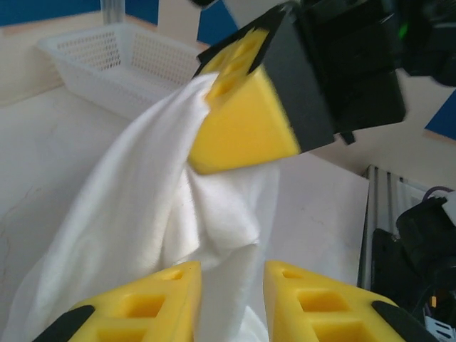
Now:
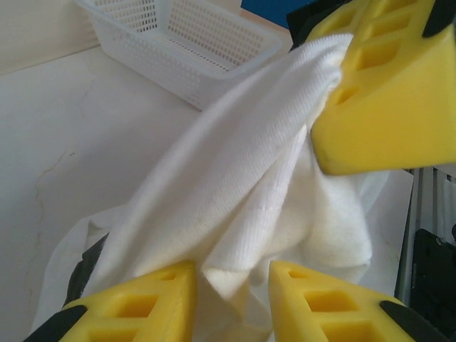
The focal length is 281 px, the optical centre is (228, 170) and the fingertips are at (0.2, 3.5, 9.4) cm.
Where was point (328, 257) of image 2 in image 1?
[223, 241]
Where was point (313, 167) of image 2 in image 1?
[189, 171]
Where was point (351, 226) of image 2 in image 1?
[232, 213]
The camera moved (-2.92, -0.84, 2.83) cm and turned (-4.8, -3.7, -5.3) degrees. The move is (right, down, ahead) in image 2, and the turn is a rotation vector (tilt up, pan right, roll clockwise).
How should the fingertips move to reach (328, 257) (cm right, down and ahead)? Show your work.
Same point in image 1: (223, 241)
Lens distortion: small
With the camera's turn undone = (223, 241) rotated by (4.8, 3.7, 5.3) degrees = (236, 217)
Shift in x = 236 − 328 = -92 px
Pixels from centre = 236 − 228 = 8 px
Depth = (focal length × move right − pixels from centre × move ahead) / shift = (281 × (-2.92) − 8 × 2.83) / (-92) = (-820.52 − 22.64) / (-92) = -843.16 / (-92) = 9.2 cm
Right of the camera = (x − centre x) × depth / focal length = (328 − 228) × 9.2 / 281 = 3.3 cm
Down from the camera = (y − centre y) × depth / focal length = (257 − 170) × 9.2 / 281 = 2.8 cm
From the fingertips = (right, down, depth) − fingertips = (3.3, 2.8, 9.2) − (0.2, 3.5, 9.4) = (3.1, -0.7, -0.2) cm
Would the fingertips close on that exact spot? maybe
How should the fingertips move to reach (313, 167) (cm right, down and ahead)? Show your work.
Same point in image 1: (189, 171)
Lens distortion: small
With the camera's turn undone = (189, 171) rotated by (4.8, 3.7, 5.3) degrees = (208, 145)
Shift in x = 208 − 313 = -105 px
Pixels from centre = 208 − 228 = -20 px
Depth = (focal length × move right − pixels from centre × move ahead) / shift = (281 × (-2.92) − (-20) × 2.83) / (-105) = (-820.52 − (-56.6)) / (-105) = -763.92 / (-105) = 7.3 cm
Right of the camera = (x − centre x) × depth / focal length = (313 − 228) × 7.3 / 281 = 2.2 cm
Down from the camera = (y − centre y) × depth / focal length = (167 − 170) × 7.3 / 281 = -0.1 cm
From the fingertips = (right, down, depth) − fingertips = (2.2, -0.1, 7.3) − (0.2, 3.5, 9.4) = (2.0, -3.6, -2.1) cm
Would the fingertips close on that exact spot? no
